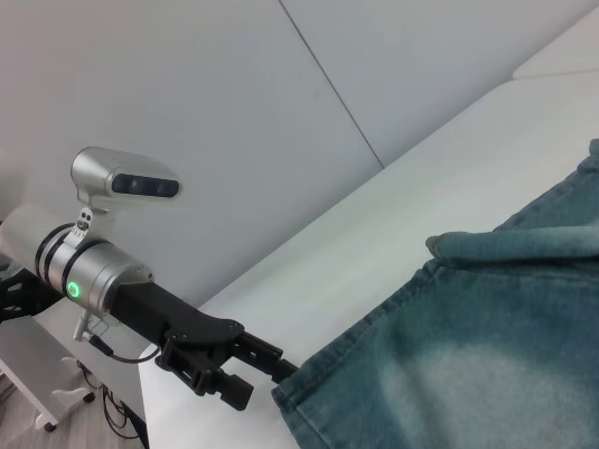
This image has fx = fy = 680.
does the grey wall located at (269,94) exceed 2000 mm in distance from the camera Answer: No.
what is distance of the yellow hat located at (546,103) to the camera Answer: Can't see any yellow hat.
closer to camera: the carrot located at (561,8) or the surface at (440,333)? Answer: Not in the image.
